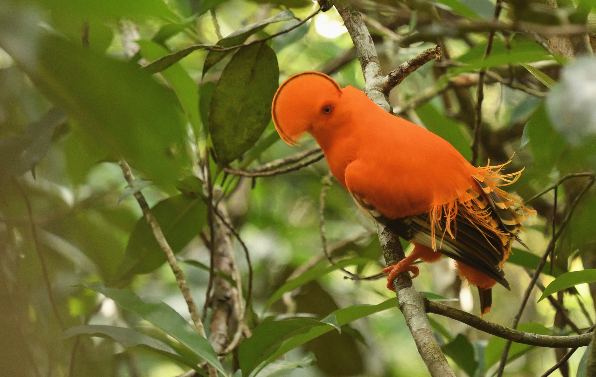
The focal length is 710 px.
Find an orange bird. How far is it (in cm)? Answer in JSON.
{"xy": [407, 179], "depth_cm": 67.4}
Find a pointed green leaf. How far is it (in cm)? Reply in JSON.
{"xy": [131, 341], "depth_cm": 62.8}
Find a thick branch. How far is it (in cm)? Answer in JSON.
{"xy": [508, 330], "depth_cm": 59.8}
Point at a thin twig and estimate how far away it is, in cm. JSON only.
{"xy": [166, 250], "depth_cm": 72.8}
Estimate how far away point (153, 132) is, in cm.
32.6
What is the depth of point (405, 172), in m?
0.67
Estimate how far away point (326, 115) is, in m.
0.73
